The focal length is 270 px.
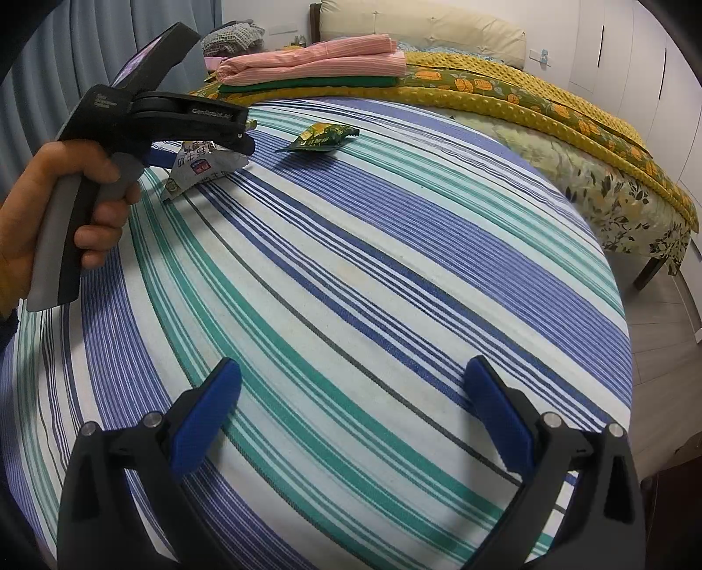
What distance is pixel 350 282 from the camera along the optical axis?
142 mm

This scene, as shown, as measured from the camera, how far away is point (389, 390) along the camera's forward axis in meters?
0.11

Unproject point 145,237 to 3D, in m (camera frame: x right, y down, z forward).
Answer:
(-0.171, -0.042, 0.173)

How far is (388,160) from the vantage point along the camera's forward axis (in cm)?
22.4

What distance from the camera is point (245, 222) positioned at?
0.17 metres

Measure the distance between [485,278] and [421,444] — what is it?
0.10 m

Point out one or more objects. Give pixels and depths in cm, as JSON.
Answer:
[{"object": "yellow wrapper", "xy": [320, 137], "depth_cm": 22.6}]

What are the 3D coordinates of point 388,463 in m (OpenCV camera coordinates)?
(0.014, 0.068, 0.089)

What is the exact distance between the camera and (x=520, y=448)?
6.0cm

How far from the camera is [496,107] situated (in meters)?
0.37

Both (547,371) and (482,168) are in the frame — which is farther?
(482,168)

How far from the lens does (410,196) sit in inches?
7.48

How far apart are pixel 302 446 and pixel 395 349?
5.9 centimetres

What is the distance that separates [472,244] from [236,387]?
0.16 metres

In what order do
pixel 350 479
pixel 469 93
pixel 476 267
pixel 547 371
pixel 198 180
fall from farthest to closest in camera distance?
pixel 469 93, pixel 198 180, pixel 476 267, pixel 547 371, pixel 350 479

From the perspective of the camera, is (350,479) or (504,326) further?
(504,326)

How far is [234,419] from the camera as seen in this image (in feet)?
0.32
